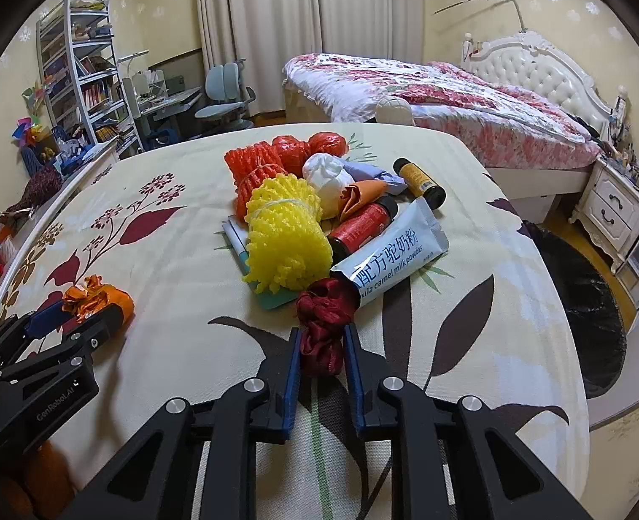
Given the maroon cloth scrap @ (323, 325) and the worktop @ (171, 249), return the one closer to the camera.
maroon cloth scrap
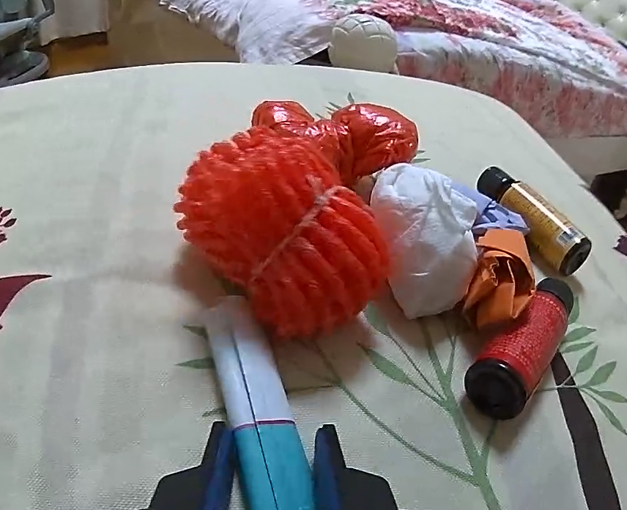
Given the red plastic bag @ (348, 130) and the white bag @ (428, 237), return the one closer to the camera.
white bag
